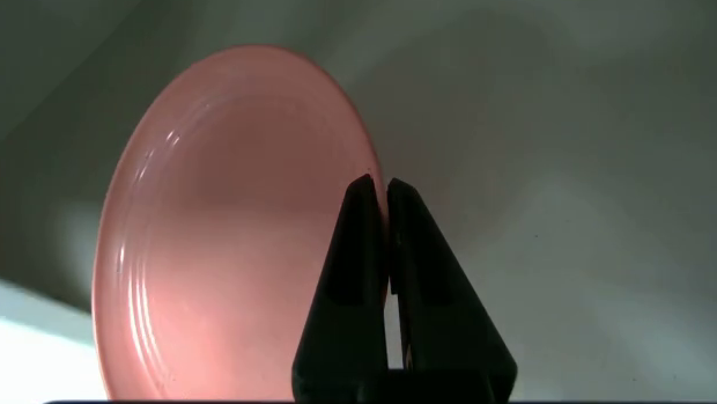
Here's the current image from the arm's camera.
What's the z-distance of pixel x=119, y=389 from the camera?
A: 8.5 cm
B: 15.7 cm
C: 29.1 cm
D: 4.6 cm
B
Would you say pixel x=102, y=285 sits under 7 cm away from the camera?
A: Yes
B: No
B
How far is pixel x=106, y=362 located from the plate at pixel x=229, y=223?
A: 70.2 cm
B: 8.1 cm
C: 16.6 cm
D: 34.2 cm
B
